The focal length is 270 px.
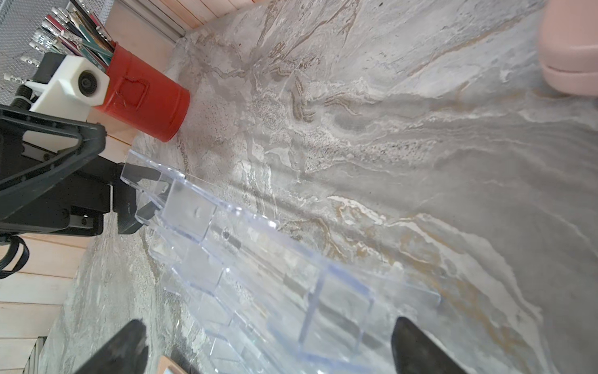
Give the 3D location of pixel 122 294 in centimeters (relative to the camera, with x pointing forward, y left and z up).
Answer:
(35.4, 24.5, -13.8)

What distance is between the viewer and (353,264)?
6.65 inches

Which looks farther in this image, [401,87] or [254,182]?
[254,182]

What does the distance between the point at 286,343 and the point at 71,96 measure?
9.29 inches

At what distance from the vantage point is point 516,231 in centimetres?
12.9

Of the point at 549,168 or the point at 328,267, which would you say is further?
the point at 328,267

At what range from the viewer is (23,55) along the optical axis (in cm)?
38.3

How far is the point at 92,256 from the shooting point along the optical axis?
19.17 inches

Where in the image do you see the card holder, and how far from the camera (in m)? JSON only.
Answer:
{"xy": [238, 245], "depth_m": 0.234}

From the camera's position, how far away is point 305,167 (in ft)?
0.709

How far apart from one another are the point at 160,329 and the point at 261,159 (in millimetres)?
199

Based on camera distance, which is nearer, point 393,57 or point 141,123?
point 393,57

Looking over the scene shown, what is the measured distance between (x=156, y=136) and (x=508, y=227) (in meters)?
0.429

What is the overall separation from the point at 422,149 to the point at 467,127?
2.3cm

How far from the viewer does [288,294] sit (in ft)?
0.624

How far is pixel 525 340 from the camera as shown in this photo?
0.386ft

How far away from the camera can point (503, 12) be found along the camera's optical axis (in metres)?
0.160

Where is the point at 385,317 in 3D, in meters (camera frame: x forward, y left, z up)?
(0.149, -0.044, -0.063)
